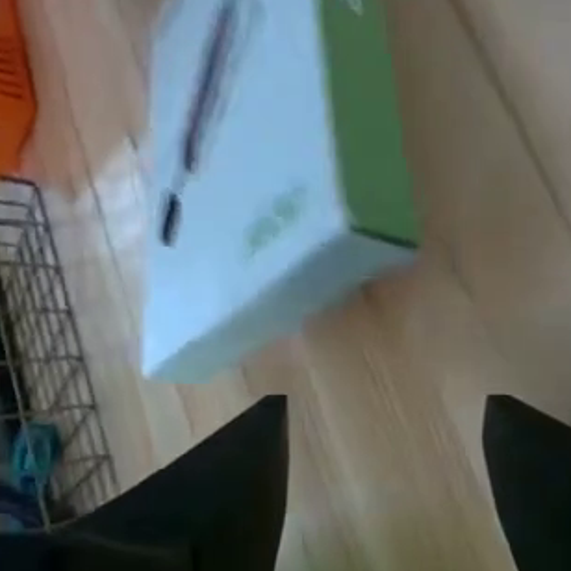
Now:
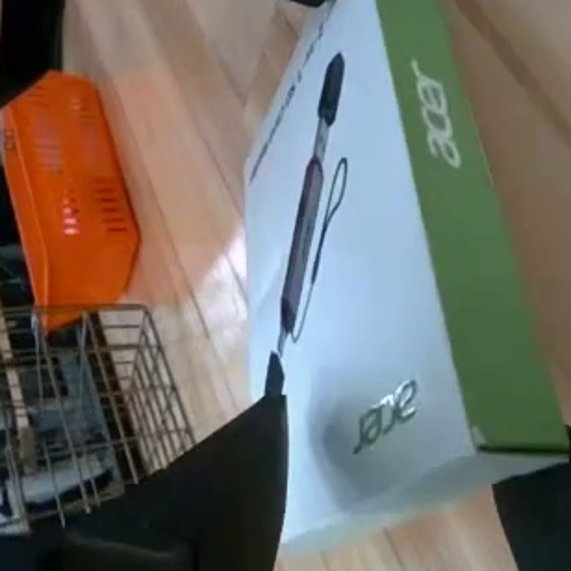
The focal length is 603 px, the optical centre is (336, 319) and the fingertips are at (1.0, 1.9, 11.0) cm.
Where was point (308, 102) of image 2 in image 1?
out of view
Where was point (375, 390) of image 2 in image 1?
[269, 198]
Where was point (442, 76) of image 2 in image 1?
out of view
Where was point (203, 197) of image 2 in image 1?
[113, 80]
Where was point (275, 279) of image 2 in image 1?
[180, 123]
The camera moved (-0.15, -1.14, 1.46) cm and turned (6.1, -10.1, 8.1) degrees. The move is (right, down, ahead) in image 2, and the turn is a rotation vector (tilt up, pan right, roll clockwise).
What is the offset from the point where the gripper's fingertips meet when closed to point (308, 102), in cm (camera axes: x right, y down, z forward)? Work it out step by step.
Match in image 1: out of view, so can't triangulate
Estimated depth ≈ 14.2 cm
Right of the camera = (x − centre x) × depth / focal length = (308 − 336) × 14.2 / 603 = -0.7 cm
Down from the camera = (y − centre y) × depth / focal length = (102 − 319) × 14.2 / 603 = -5.1 cm
Offset = (right, down, depth) − fingertips = (-0.7, -5.1, 14.2) − (1.0, 1.9, 11.0) = (-1.7, -7.0, 3.2) cm
Between the fingers? no
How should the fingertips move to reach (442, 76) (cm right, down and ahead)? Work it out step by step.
Match in image 1: out of view, so can't triangulate
Estimated depth ≈ 10.6 cm
Right of the camera = (x − centre x) × depth / focal length = (442 − 336) × 10.6 / 603 = 1.9 cm
Down from the camera = (y − centre y) × depth / focal length = (76 − 319) × 10.6 / 603 = -4.3 cm
Offset = (right, down, depth) − fingertips = (1.9, -4.3, 10.6) − (1.0, 1.9, 11.0) = (0.9, -6.2, -0.4) cm
Between the fingers? no
